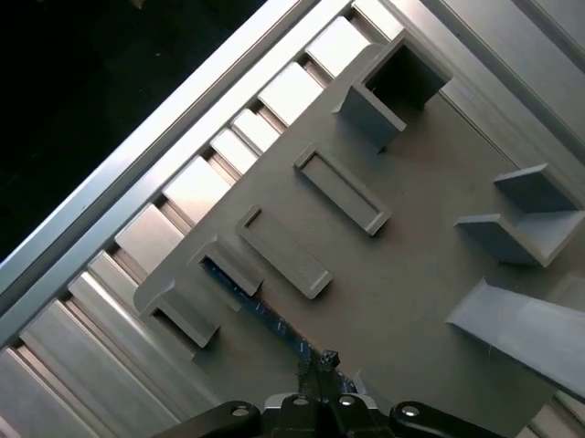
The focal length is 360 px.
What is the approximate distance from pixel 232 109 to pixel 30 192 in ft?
3.549

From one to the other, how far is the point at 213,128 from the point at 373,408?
0.168m

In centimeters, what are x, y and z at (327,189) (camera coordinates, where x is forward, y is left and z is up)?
(19.7, -2.0, 1.9)

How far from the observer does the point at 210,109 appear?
0.212 metres

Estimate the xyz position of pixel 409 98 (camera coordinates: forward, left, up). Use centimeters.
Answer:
(20.5, -6.7, 7.2)

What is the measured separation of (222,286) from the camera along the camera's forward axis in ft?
0.593

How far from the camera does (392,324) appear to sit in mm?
206

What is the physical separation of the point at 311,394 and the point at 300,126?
14.0 cm

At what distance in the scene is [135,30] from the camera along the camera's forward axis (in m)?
1.035

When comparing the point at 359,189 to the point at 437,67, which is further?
the point at 359,189

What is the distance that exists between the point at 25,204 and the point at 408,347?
1.173 m

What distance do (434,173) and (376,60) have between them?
2.90 inches

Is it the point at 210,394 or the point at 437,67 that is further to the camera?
the point at 210,394

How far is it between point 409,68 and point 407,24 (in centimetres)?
5.3

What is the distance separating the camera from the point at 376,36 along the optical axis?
21.5 centimetres

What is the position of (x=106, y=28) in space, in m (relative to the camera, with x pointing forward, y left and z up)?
(1.035, 0.534, 0.565)

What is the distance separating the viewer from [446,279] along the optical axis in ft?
0.676

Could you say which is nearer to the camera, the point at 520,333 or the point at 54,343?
the point at 520,333

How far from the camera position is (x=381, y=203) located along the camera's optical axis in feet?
0.637

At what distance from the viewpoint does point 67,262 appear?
210 millimetres

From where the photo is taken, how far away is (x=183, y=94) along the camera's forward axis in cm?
21.1
